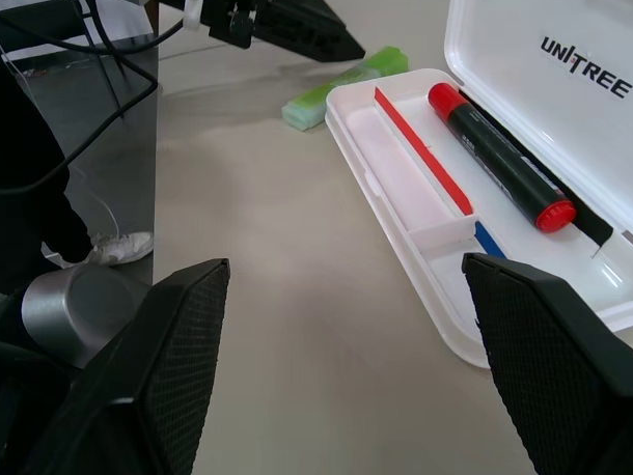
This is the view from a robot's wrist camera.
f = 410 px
- Do you think the surface at 502,98 or the surface at 57,351 is closer to the camera? Use a full sentence.
- Looking at the surface at 502,98 and the surface at 57,351, the camera sits closer to the surface at 502,98.
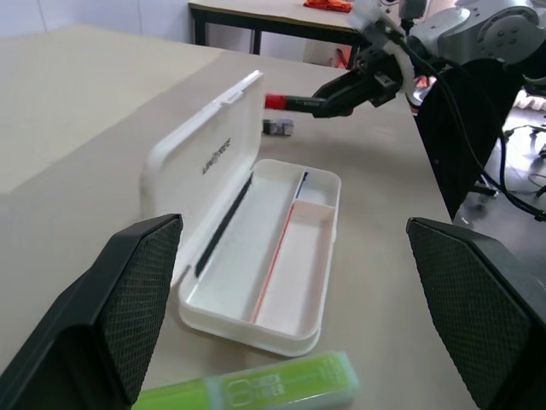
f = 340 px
- Do you think the surface at 49,30 or the surface at 339,309 is closer to the camera? Use a full sentence.
- Looking at the surface at 49,30 and the surface at 339,309, the camera sits closer to the surface at 339,309.
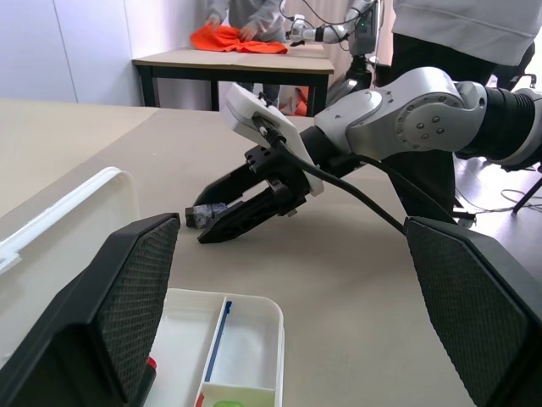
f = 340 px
- Do you think the surface at 506,119 or the surface at 137,231 is closer to the camera? Use a full sentence.
- Looking at the surface at 506,119 and the surface at 137,231, the camera sits closer to the surface at 137,231.
